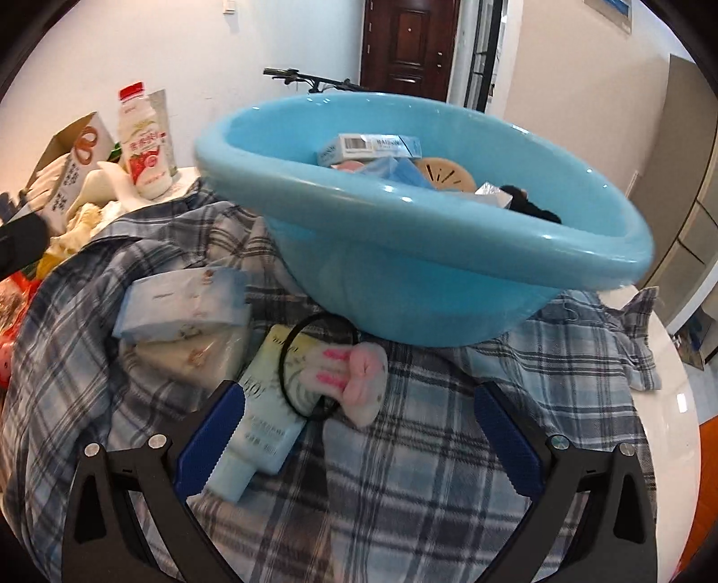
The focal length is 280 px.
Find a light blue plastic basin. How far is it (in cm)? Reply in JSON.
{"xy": [370, 260], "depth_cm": 10.1}
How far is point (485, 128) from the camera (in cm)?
23.4
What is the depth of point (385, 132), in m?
0.26
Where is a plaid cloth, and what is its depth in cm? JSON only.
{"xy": [409, 497], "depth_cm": 11.6}
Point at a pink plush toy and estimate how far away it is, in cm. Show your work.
Position in the image: (352, 375)
Endpoints: (332, 397), (373, 343)
Span in the image = sqrt((373 - 332)^2 + (397 - 343)^2) = 68 px
Actual span ≈ 3.4 cm
Depth = focal length * actual span / span in the image = 280 * 3.4 / 68 = 14.0 cm
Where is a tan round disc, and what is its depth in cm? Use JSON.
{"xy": [442, 172], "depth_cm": 24.0}
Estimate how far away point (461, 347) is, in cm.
16.3
